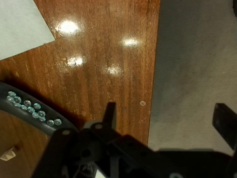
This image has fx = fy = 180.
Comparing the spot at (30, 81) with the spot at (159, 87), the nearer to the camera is the spot at (30, 81).
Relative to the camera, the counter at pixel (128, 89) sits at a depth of 46 centimeters.
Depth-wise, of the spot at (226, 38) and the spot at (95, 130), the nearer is the spot at (95, 130).
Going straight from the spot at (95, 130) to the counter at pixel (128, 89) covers 35 centimeters.
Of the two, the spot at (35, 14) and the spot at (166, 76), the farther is the spot at (166, 76).
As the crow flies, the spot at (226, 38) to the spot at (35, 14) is 113 centimeters.
